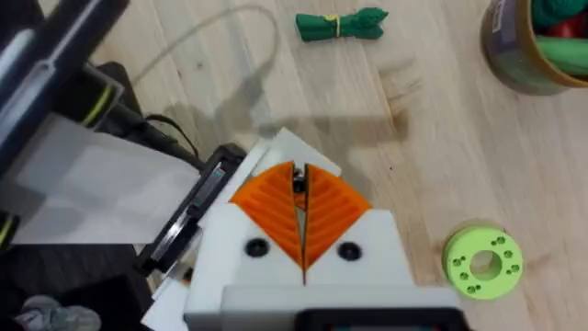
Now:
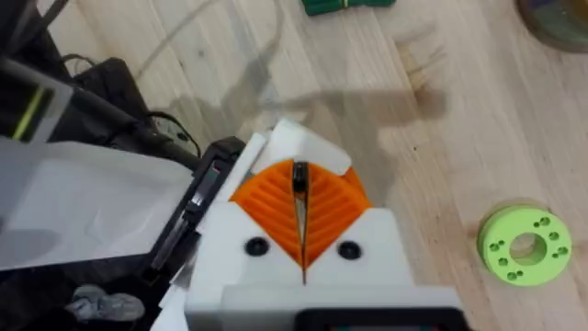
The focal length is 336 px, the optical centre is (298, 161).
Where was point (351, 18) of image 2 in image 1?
[341, 47]
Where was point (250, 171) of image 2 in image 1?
[251, 174]
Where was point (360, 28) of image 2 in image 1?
[348, 57]
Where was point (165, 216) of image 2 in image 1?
[172, 209]
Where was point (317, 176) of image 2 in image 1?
[318, 177]
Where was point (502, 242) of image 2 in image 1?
[463, 258]
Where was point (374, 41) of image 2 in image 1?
[360, 69]
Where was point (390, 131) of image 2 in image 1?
[369, 150]
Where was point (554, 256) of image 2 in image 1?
[508, 272]
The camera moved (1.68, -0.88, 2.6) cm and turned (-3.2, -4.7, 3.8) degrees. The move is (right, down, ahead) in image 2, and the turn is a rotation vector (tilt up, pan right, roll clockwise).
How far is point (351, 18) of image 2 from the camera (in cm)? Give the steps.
Match in image 1: (341, 47)
Lens distortion: small
With the camera's turn undone = (341, 47) rotated by (3.2, 4.7, -3.8) degrees = (362, 20)
Disparity in x = 362 - 351 = 11 px
Pixels from centre = 362 - 298 = 64 px
Depth = (focal length · move right - pixels from centre · move ahead) / disparity = (336 · 1.68 - 64 · 2.6) / 11 = (564.48 - 166.4) / 11 = 398.08 / 11 = 36.2 cm
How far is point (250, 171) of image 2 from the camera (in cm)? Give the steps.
Match in image 1: (251, 174)
Lens distortion: small
With the camera's turn undone = (251, 174) rotated by (3.2, 4.7, -3.8) degrees = (279, 157)
Disparity in x = 279 - 250 = 29 px
Pixels from centre = 279 - 298 = -19 px
Depth = (focal length · move right - pixels from centre · move ahead) / disparity = (336 · 1.68 - (-19) · 2.6) / 29 = (564.48 - (-49.4)) / 29 = 613.88 / 29 = 21.2 cm
